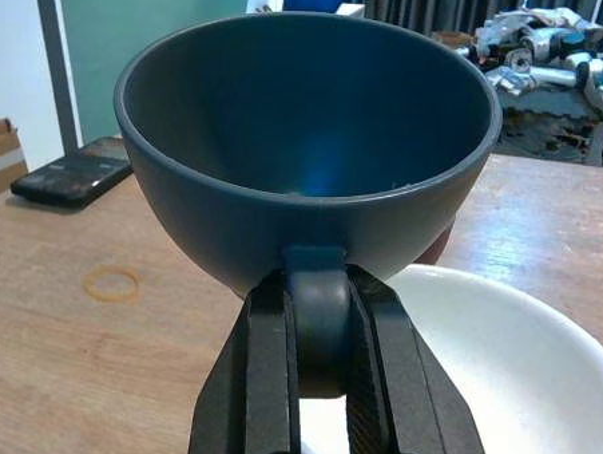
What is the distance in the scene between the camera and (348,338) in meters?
0.092

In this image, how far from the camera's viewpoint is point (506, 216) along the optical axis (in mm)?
458

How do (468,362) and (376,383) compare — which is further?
(468,362)

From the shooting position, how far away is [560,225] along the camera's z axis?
1.467 feet

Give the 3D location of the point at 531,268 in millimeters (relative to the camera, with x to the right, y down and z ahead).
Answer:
(158, 28, 389)

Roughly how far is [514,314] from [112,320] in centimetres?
22.2

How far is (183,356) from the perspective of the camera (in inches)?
11.32

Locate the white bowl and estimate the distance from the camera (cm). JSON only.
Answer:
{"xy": [506, 409], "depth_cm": 25.5}

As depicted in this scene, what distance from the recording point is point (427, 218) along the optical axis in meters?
0.112

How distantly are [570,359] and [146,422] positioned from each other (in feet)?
0.653

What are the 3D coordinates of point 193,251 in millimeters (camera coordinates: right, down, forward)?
(-25, 5, 121)

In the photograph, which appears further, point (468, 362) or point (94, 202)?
point (94, 202)

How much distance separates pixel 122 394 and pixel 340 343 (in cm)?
20.5

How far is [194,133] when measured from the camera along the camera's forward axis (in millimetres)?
161

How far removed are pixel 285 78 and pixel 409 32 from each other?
0.040 m

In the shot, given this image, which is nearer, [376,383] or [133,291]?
[376,383]

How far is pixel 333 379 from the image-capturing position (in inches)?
3.66

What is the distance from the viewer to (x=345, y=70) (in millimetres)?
170
